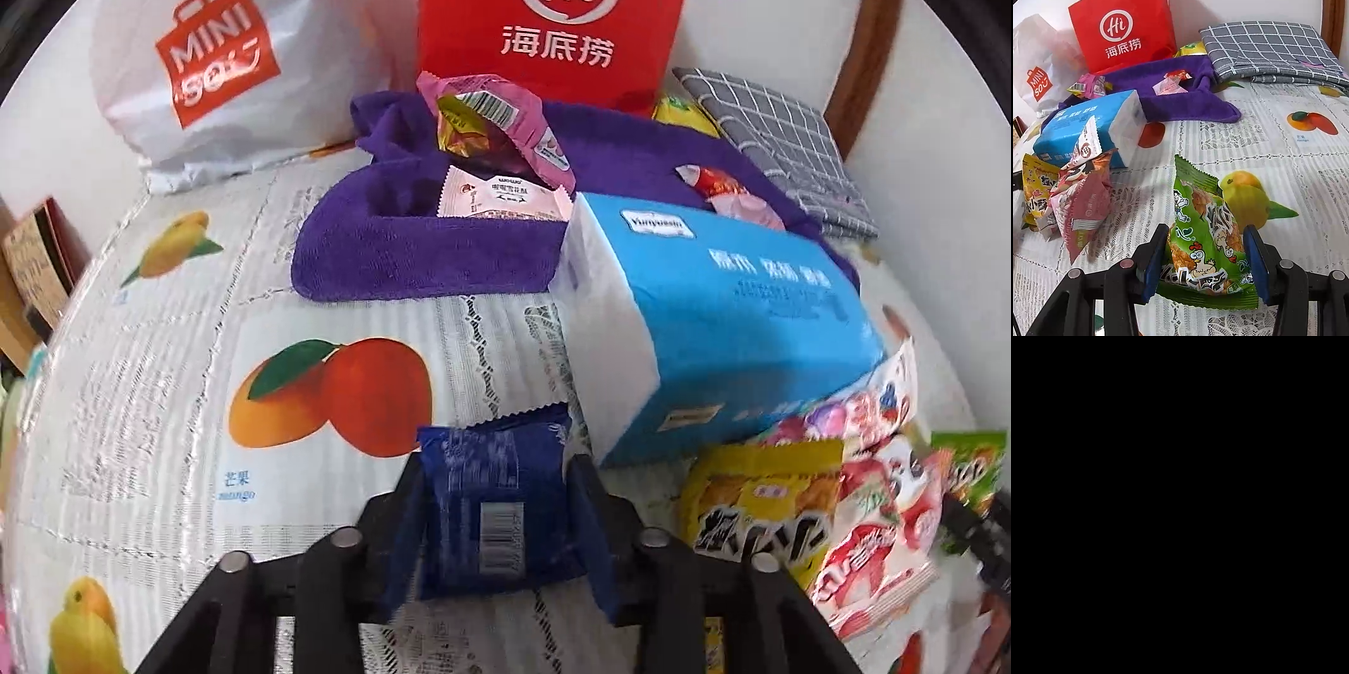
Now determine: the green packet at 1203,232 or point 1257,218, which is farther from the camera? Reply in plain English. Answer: I'd go with point 1257,218.
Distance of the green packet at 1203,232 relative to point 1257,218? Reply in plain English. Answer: Estimated: 7.3 centimeters.
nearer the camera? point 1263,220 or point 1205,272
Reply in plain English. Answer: It's point 1205,272.
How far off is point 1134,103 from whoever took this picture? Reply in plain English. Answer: It's about 21.9 centimeters away.
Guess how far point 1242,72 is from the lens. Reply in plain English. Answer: I'd estimate 27.8 centimeters.
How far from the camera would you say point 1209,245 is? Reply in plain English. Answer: The camera is 8.4 centimeters from point 1209,245.
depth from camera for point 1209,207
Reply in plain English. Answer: 9.5 centimeters.
